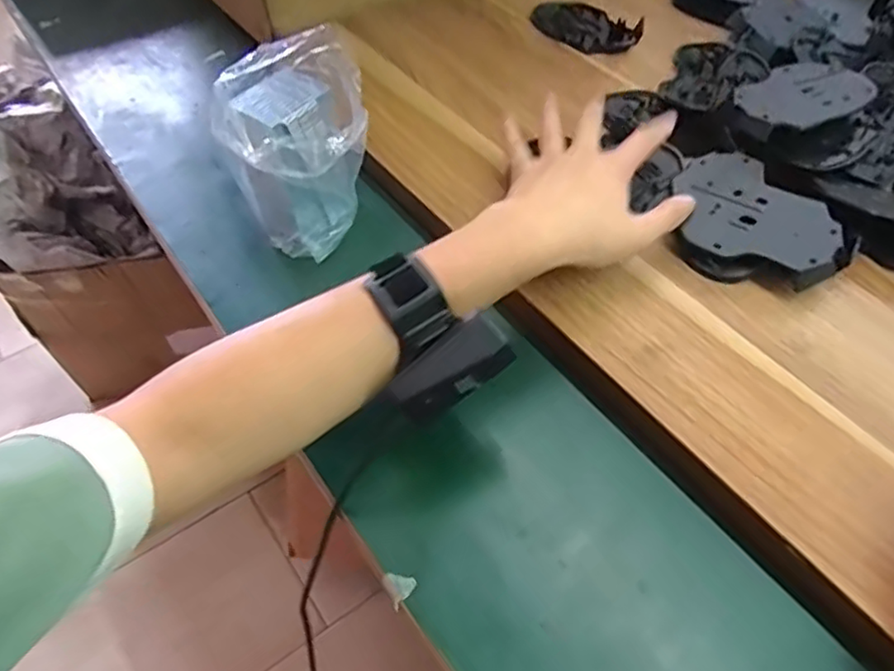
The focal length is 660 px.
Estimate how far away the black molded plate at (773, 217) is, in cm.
47.5
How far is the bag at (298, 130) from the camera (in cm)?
48.6
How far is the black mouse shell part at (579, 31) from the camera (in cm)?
67.8
